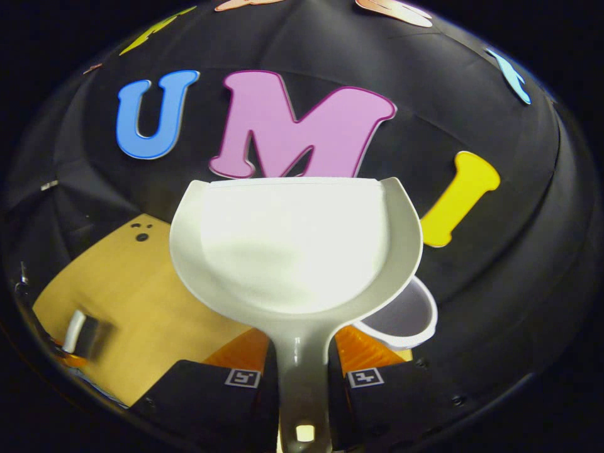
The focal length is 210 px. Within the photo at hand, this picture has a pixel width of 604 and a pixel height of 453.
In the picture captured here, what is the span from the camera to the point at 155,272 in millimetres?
386

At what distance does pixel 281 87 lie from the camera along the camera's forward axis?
0.224 metres

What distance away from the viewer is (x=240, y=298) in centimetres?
14.2

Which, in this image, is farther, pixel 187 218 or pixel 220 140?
pixel 220 140

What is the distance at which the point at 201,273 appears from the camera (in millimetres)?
137

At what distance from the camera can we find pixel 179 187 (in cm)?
34.6

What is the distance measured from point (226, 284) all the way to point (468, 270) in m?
0.496

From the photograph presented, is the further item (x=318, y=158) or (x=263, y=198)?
(x=318, y=158)

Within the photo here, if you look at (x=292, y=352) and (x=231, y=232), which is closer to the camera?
(x=292, y=352)

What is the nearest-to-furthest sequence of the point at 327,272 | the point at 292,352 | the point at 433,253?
the point at 292,352, the point at 327,272, the point at 433,253

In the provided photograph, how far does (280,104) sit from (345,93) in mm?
95

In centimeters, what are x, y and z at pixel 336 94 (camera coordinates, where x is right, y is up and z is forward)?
(4.8, 20.9, 22.2)

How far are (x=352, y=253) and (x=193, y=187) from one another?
6.30 inches

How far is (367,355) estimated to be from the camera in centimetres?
8.0

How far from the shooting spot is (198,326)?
310 mm

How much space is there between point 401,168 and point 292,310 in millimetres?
271

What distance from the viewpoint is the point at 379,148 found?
26.2 centimetres

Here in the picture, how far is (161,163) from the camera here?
0.317 meters

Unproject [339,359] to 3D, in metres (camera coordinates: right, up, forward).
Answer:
(0.019, -0.076, 0.080)

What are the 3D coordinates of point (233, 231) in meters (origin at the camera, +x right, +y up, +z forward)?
(-0.060, -0.005, 0.169)

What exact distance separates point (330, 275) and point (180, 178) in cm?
35.2

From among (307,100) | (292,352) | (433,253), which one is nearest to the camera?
(292,352)

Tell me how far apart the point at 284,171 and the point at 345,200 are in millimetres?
163
